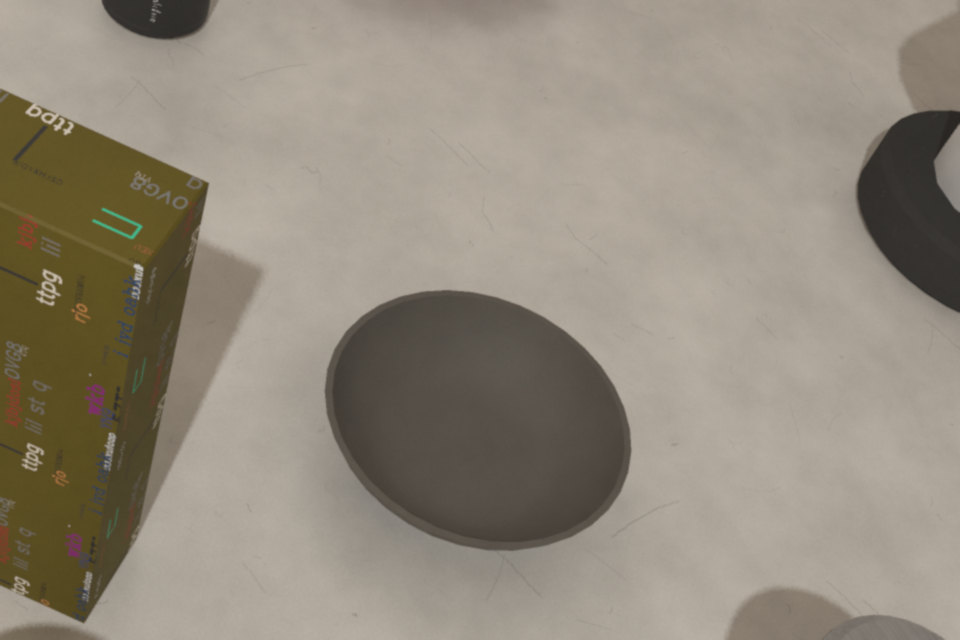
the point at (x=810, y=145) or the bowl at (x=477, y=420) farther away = the point at (x=810, y=145)
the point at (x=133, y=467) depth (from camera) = 460 mm
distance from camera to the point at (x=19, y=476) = 445 mm
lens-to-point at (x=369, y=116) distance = 714 mm
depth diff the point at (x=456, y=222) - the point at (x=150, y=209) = 306 mm
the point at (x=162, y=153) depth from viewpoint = 656 mm
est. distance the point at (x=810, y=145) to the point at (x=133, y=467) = 481 mm
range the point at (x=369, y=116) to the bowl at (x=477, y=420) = 191 mm
